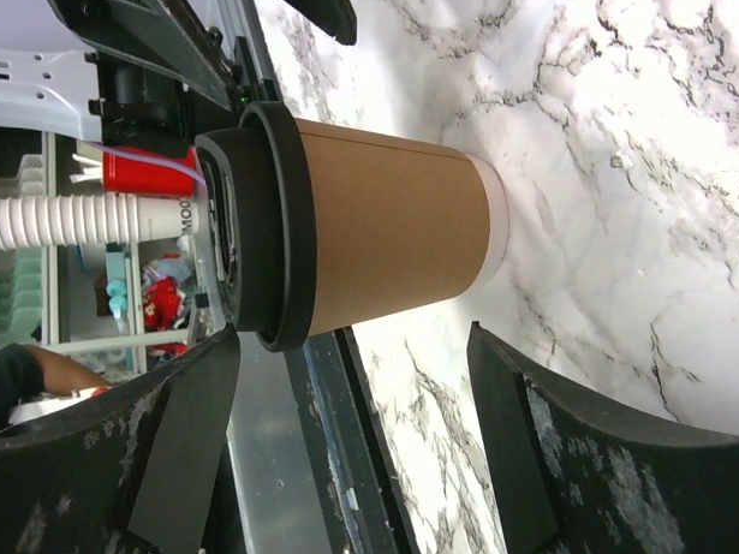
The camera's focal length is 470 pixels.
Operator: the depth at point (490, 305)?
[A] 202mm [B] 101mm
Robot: A
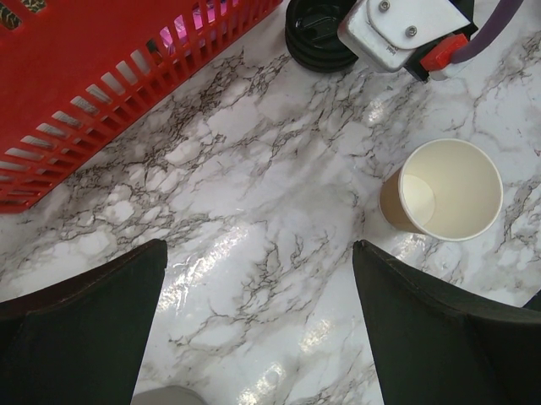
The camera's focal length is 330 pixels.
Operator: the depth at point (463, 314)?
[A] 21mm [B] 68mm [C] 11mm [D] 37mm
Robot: B
